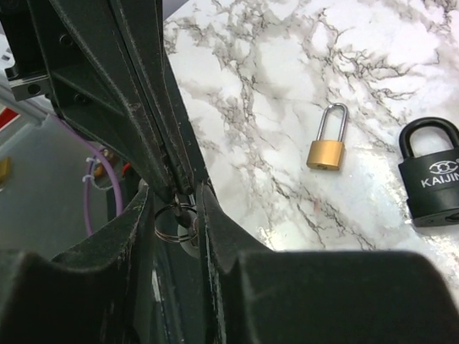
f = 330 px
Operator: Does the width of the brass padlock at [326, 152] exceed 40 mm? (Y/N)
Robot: N.
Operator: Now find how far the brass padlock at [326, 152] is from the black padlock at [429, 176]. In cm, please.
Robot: Estimated: 8.5 cm.
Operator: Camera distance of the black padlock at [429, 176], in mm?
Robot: Somewhere near 241 mm.
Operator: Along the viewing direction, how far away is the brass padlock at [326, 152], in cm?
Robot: It's roughly 30.8 cm from the lens.
